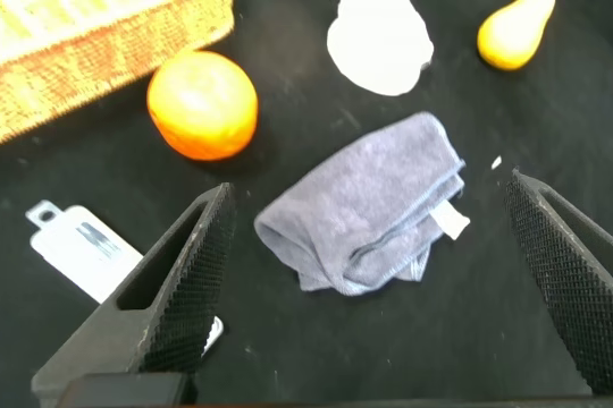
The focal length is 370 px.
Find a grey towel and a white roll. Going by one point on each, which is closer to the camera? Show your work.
Grey towel: pixel (364, 210), depth ≈ 28.7 cm
White roll: pixel (379, 45), depth ≈ 35.7 cm
Depths: 28.7 < 35.7
Closer to the camera: grey towel
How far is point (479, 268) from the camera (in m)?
0.330
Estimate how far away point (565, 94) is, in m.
0.470
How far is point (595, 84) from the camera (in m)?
0.500
